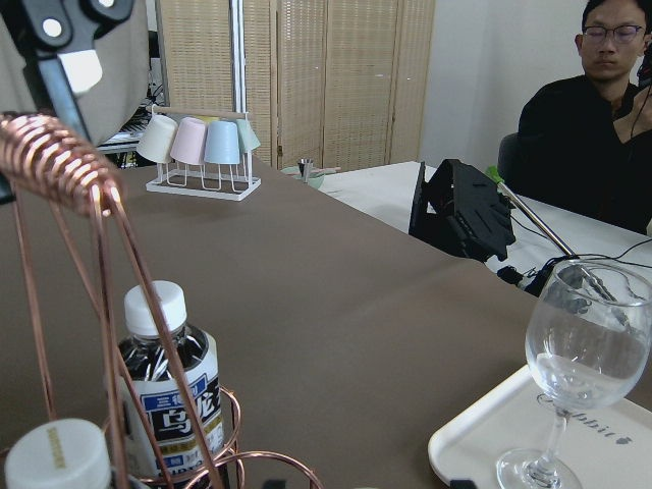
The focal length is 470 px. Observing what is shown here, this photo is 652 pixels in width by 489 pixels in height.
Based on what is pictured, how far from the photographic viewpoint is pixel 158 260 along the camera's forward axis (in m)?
0.752

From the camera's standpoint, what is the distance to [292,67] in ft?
6.055

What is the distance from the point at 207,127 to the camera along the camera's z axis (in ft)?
3.213

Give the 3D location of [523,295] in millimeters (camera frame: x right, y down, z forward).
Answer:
(285, 77, 685)

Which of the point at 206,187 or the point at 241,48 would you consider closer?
the point at 206,187

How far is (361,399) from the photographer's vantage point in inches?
19.01

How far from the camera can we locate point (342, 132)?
2.264 m

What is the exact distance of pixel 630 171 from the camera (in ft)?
4.237

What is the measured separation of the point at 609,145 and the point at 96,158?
1.499 m

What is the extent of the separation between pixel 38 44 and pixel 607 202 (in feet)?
4.966

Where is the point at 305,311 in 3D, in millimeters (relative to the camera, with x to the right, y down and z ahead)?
(-30, 91, 630)

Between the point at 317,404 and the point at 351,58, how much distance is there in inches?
76.80

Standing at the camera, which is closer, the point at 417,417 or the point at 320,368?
the point at 417,417

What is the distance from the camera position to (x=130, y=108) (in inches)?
68.92

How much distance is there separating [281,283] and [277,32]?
130.5 cm

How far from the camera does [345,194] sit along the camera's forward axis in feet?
4.529

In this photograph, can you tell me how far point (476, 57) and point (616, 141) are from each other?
1728 mm

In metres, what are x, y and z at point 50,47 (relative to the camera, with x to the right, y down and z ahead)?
(-0.082, -0.058, 0.138)

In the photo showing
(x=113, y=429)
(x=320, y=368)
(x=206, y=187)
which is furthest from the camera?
(x=206, y=187)

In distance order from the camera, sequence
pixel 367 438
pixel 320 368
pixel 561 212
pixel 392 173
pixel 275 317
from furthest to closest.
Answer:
1. pixel 392 173
2. pixel 561 212
3. pixel 275 317
4. pixel 320 368
5. pixel 367 438

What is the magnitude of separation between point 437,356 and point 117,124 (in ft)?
5.031

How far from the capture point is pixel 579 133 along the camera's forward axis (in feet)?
4.512

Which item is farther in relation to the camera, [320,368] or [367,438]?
[320,368]
